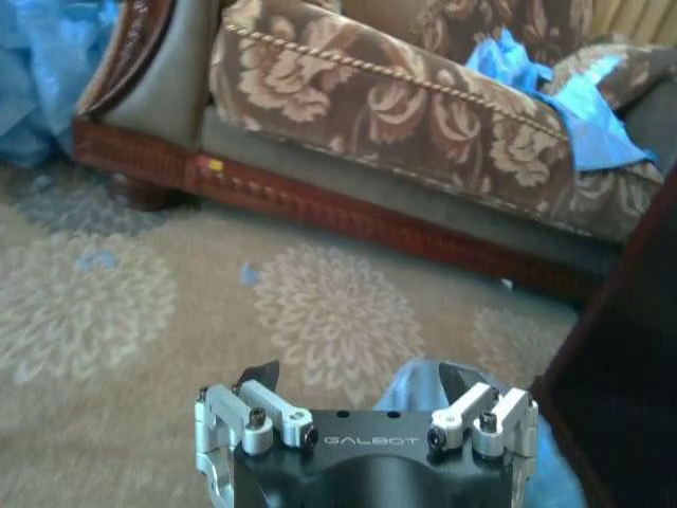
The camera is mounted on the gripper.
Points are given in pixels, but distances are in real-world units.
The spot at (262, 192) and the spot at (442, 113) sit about 468 millimeters from each other.
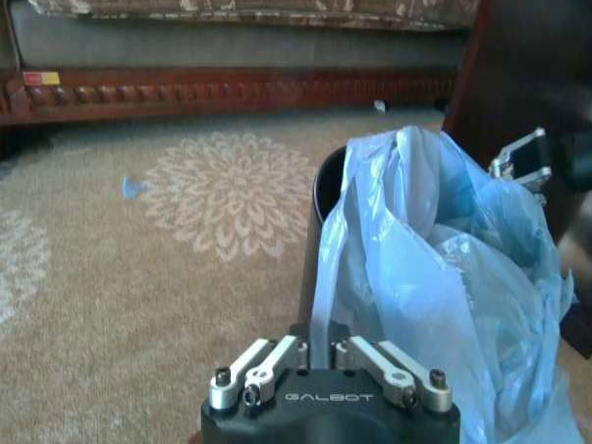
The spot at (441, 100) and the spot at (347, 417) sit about 1403 millimeters from each other.
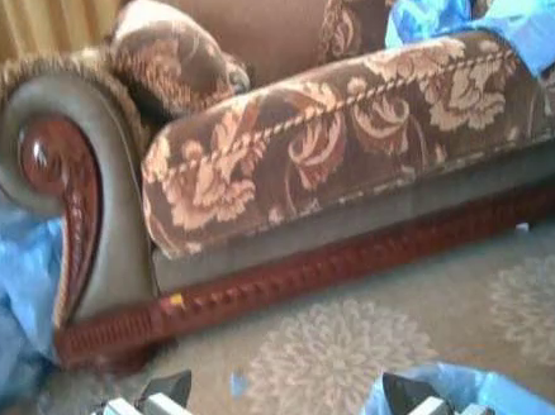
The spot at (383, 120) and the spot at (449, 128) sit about 160 millimeters from each other.
